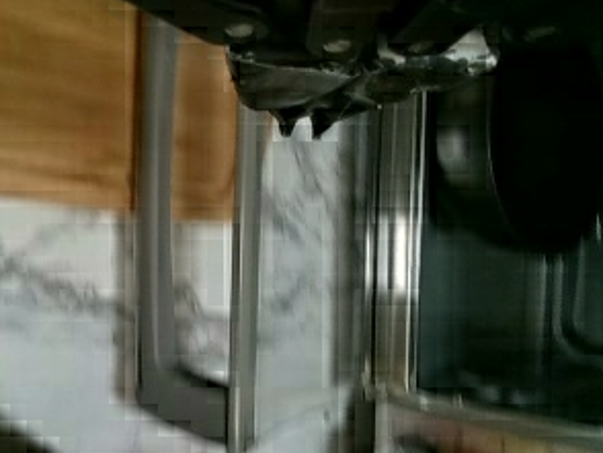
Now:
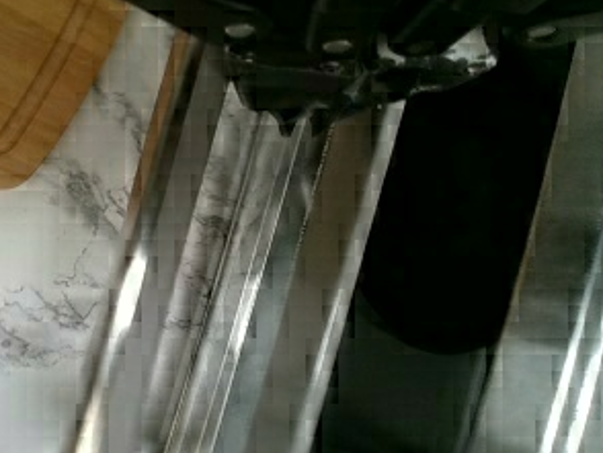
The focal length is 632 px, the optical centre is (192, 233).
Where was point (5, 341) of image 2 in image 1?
hidden
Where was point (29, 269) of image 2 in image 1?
hidden
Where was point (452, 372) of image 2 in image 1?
[528, 263]
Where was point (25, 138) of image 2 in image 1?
hidden
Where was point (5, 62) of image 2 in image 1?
[212, 117]
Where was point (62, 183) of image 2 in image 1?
hidden
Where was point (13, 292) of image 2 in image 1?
hidden
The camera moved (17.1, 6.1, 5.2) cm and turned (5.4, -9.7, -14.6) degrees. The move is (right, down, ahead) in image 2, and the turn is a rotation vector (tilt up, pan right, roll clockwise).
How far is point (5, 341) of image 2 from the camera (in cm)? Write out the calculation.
Same point in image 1: hidden, so can't triangulate
Depth ≈ 32.9 cm
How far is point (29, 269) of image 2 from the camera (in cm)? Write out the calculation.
Same point in image 1: hidden, so can't triangulate
Depth ≈ 33.1 cm
